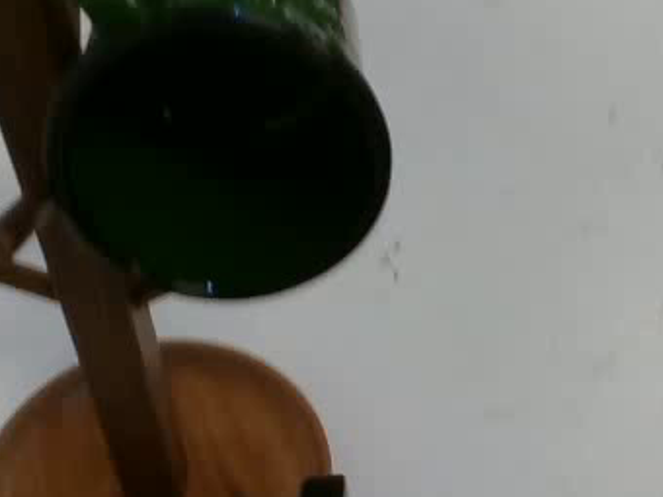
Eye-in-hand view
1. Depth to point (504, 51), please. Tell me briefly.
713 mm.
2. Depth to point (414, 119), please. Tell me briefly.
675 mm.
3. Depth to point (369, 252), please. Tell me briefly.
603 mm.
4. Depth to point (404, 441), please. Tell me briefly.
518 mm.
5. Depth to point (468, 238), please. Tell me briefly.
605 mm.
